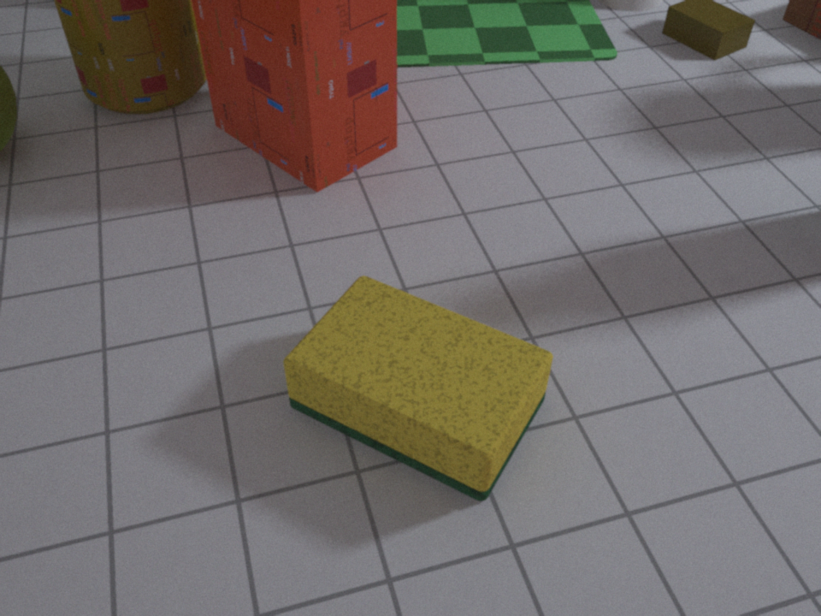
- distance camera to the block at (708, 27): 55 centimetres.
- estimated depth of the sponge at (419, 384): 31 centimetres.
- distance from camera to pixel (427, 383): 31 centimetres.
